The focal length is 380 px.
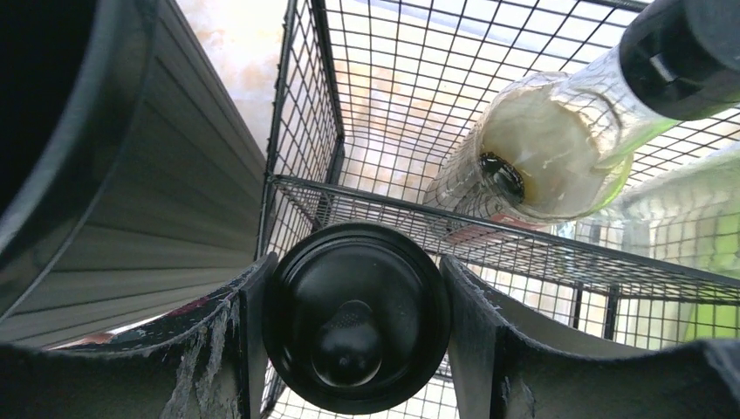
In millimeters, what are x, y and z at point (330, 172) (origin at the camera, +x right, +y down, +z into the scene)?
(-36, -35, 335)

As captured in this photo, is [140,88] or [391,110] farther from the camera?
[391,110]

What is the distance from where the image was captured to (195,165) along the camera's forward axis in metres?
0.163

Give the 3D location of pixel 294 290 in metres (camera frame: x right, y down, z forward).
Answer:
(-0.024, 0.024, 0.118)

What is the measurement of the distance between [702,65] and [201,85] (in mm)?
170

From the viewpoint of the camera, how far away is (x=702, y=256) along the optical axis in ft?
0.759

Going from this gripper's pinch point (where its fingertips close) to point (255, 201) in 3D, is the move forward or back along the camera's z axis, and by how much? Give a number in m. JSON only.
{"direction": "forward", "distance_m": 0.115}

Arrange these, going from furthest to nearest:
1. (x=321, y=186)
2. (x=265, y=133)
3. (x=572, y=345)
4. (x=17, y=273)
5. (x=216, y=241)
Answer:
1. (x=265, y=133)
2. (x=216, y=241)
3. (x=321, y=186)
4. (x=17, y=273)
5. (x=572, y=345)

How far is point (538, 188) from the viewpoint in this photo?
152 mm

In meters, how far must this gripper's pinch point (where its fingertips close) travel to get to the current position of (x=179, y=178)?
0.081

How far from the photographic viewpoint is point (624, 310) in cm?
31.2

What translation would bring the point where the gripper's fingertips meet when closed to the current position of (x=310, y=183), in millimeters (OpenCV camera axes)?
(-22, -33, 14)

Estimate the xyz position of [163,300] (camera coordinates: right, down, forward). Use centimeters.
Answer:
(-11.7, 5.0, 21.3)

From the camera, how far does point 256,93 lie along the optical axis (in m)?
0.377

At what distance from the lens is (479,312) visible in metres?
0.096

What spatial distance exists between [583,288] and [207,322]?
13.56 inches

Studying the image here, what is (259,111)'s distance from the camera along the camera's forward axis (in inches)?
14.67

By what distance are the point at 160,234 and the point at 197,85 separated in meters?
0.064

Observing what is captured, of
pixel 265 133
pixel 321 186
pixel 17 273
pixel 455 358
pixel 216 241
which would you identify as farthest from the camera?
pixel 265 133

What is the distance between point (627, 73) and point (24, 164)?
29.8 cm

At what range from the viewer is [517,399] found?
0.072 metres

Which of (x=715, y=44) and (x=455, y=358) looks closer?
(x=715, y=44)

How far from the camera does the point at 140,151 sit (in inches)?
4.82

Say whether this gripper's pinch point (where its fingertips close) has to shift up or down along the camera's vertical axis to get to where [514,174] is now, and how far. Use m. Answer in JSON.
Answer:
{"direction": "up", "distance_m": 0.036}

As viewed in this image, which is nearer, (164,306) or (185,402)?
(185,402)

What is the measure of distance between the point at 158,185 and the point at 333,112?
0.574 feet

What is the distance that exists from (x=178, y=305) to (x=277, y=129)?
0.161 meters
